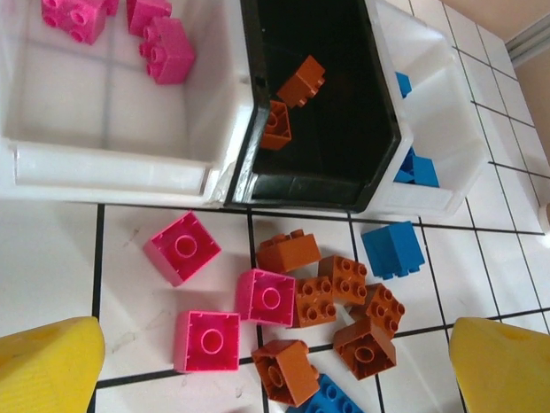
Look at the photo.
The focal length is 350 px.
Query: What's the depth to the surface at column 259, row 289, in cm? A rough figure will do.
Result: 22 cm.
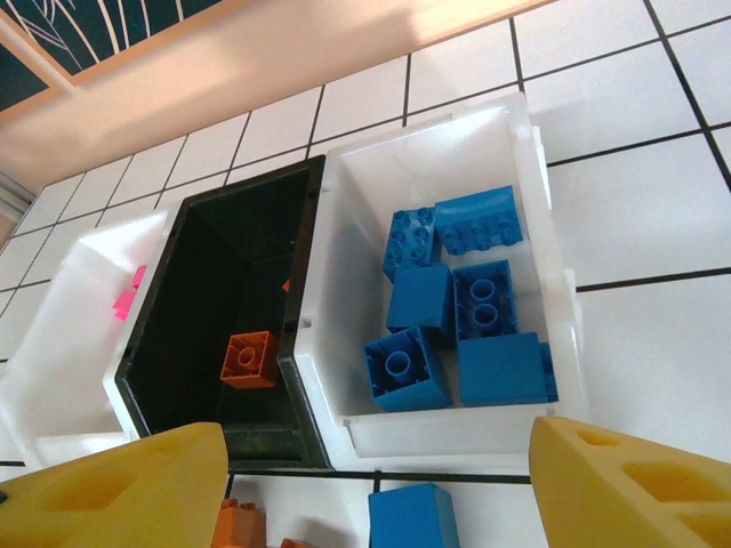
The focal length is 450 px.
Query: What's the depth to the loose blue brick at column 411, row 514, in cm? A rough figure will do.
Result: 20 cm.
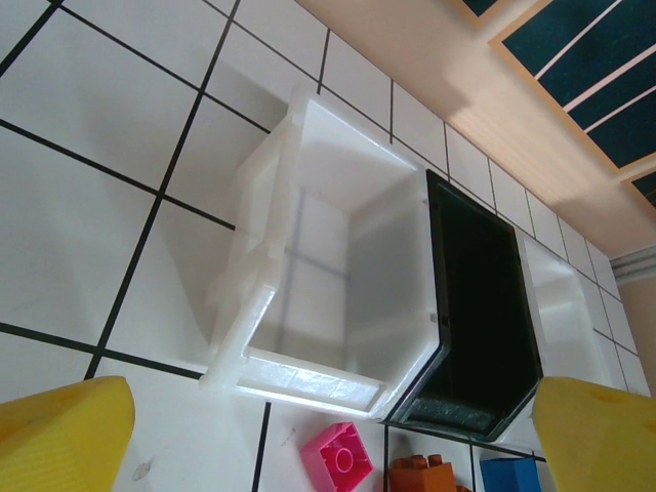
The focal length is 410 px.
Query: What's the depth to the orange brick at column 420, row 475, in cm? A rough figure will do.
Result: 26 cm.
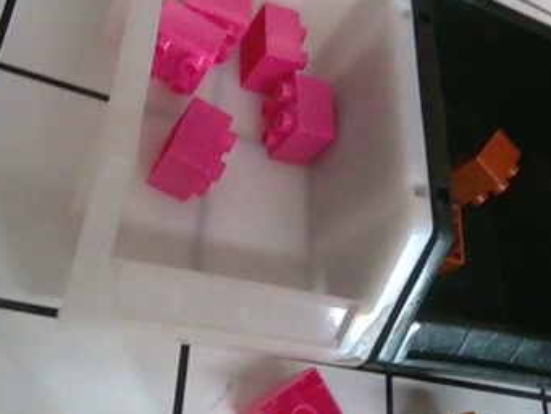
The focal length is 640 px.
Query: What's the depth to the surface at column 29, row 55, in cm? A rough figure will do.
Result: 28 cm.
